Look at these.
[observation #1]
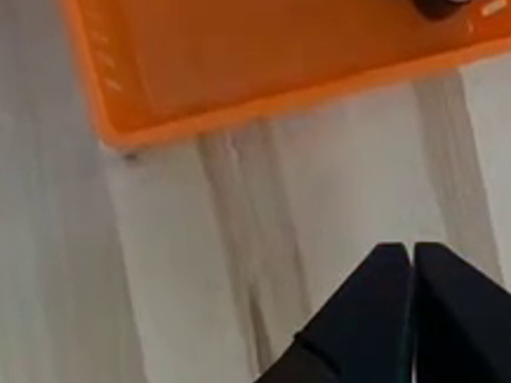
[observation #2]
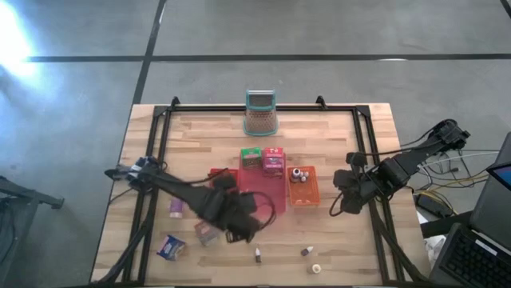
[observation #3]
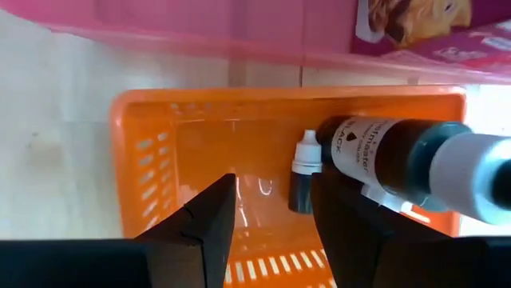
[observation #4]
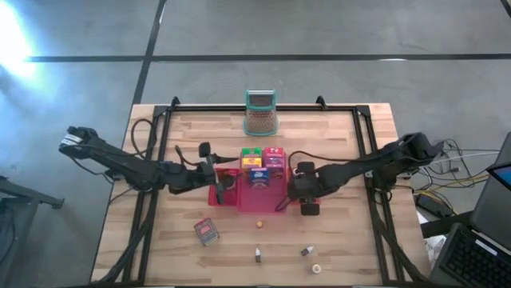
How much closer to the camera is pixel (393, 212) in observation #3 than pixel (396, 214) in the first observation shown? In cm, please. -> 20.4
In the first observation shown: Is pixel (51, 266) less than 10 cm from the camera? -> no
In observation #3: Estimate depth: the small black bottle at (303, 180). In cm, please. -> 14.9
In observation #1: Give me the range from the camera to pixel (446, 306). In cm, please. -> 8.4
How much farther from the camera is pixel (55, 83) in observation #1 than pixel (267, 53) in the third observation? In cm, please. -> 11.4
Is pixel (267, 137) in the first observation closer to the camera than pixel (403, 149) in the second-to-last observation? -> no
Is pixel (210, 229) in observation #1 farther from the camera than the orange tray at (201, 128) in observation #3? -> yes
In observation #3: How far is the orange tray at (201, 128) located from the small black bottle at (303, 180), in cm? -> 6.5
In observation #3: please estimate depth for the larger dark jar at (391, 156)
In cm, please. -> 10.0
